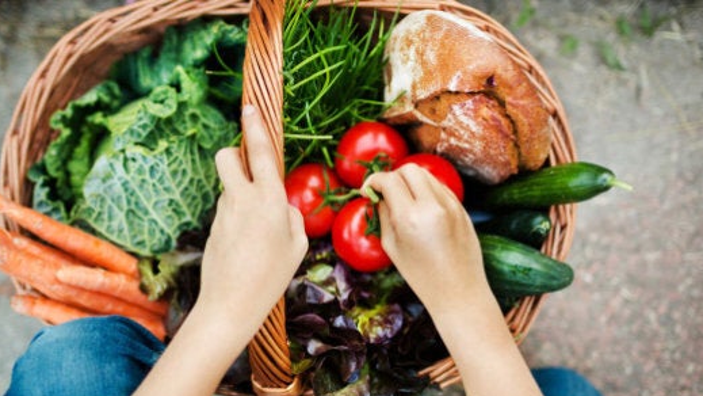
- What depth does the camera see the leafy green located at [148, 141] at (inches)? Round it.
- 26 inches, roughly.
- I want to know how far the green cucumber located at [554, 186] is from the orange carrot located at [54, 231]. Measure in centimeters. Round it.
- Looks like 41 centimeters.
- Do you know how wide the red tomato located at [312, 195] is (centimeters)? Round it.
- Just about 6 centimeters.
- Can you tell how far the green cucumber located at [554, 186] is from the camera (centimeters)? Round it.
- Roughly 60 centimeters.
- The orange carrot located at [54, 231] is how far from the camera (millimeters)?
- Its depth is about 660 millimeters.
